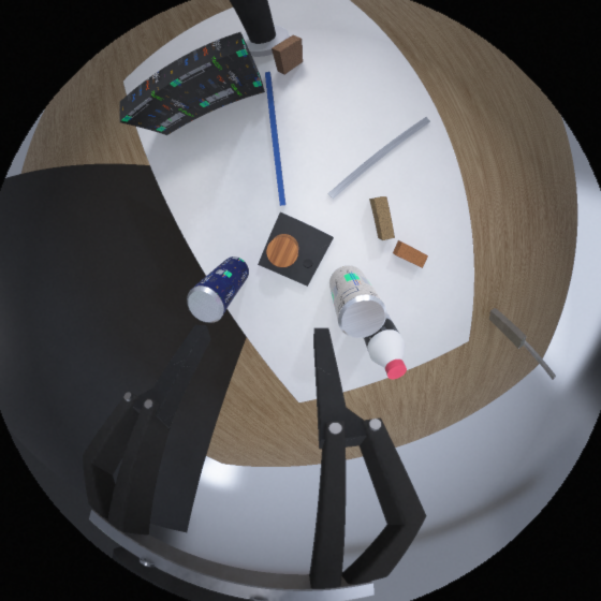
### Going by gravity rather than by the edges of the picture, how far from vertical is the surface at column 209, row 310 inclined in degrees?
90°

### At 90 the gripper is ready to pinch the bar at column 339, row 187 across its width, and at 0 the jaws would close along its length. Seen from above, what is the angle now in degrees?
45°

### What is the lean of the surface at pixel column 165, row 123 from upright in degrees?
0°

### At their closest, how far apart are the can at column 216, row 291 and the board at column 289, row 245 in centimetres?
2.0 cm

